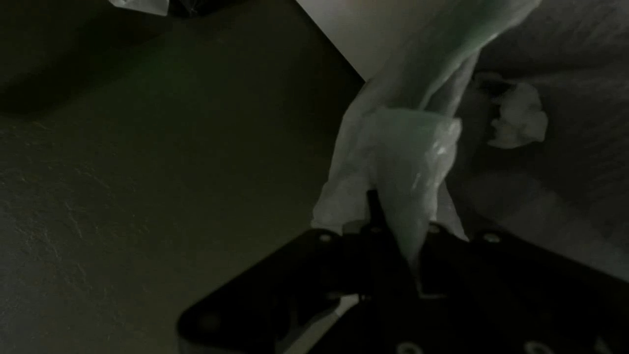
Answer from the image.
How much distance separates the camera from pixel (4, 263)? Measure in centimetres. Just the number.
41.5
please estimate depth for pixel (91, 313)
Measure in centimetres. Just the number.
43.8
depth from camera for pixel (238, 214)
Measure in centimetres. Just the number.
49.3
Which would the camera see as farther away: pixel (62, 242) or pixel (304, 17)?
pixel (304, 17)
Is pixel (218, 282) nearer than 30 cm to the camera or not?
no
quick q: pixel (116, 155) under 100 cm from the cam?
yes
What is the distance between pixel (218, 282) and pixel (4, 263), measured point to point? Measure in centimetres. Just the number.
24.1
